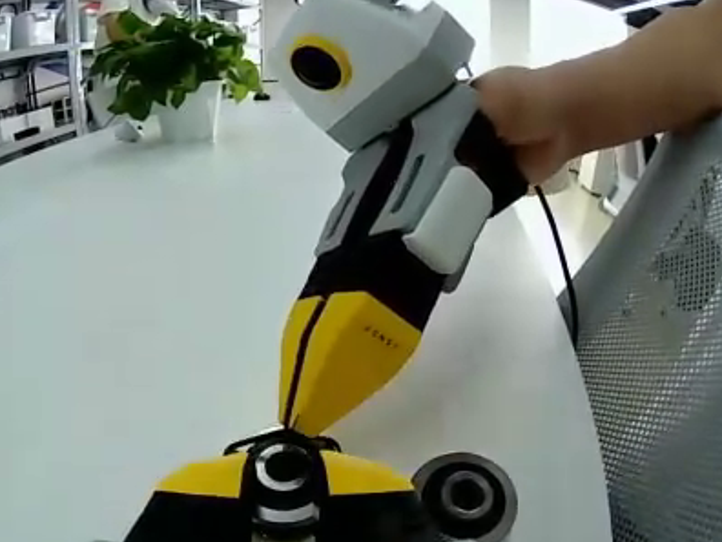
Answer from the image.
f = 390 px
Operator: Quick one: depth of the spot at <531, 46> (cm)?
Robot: It's roughly 467.0cm from the lens.
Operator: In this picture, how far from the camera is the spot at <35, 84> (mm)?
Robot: 1758mm or so.
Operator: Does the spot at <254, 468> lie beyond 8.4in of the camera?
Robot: no
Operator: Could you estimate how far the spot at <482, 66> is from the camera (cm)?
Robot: The depth is 494.3cm.
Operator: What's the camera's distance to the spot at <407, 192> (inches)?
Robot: 5.1in from the camera.
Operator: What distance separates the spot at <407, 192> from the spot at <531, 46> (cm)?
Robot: My estimate is 619.9cm.
